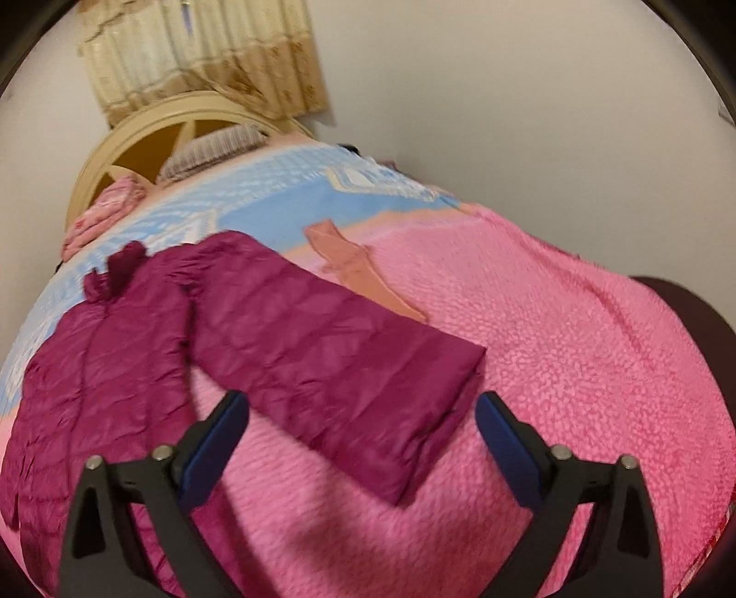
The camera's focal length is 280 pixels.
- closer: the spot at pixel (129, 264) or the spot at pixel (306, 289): The spot at pixel (306, 289)
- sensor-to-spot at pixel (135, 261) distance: 393 mm
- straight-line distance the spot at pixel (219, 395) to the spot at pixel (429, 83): 1699 mm
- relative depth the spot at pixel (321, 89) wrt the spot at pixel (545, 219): 396 mm
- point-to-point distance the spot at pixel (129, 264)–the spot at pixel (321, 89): 1686 mm
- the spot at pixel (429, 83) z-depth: 1129 mm
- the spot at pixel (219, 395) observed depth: 220 mm
